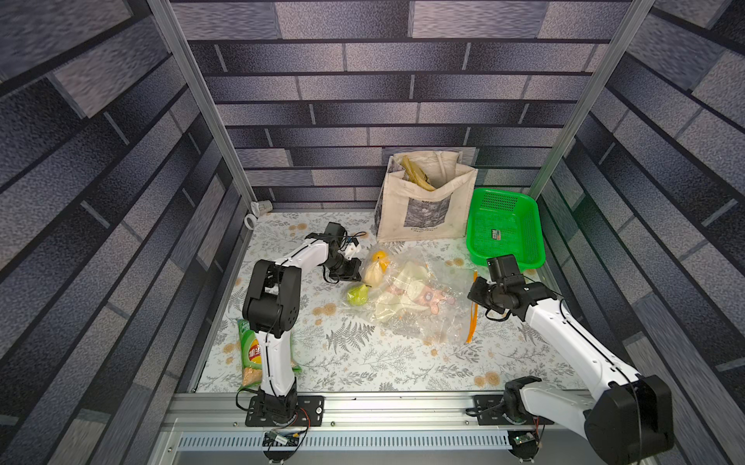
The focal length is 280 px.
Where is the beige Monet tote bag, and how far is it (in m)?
(404, 210), 0.995 m
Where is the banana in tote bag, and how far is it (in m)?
(415, 174), 0.965 m
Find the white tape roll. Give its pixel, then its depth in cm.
(258, 208), 117.2 cm
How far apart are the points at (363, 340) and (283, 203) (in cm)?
70.7
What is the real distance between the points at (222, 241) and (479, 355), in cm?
94.5
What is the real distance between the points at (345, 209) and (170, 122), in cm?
69.3
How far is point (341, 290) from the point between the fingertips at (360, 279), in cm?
8.3
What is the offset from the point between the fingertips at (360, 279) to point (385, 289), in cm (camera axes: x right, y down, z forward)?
8.8, 3.0, -1.9
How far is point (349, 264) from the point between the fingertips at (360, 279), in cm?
10.7
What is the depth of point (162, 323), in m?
0.730
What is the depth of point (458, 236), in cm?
113.3
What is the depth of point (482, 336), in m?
0.885
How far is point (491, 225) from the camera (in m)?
1.183
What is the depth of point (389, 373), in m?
0.819
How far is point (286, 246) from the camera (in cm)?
112.0
